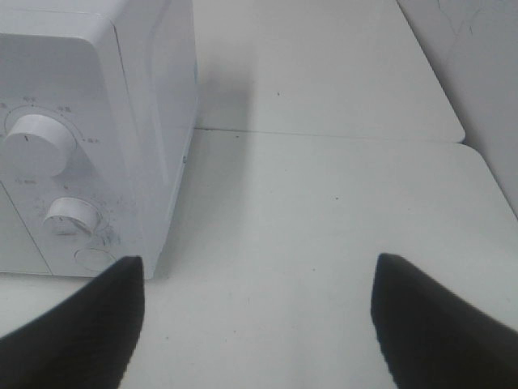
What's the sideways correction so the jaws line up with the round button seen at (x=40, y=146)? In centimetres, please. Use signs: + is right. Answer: -12.7
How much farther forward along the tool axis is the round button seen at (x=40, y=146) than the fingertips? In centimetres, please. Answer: 13.5
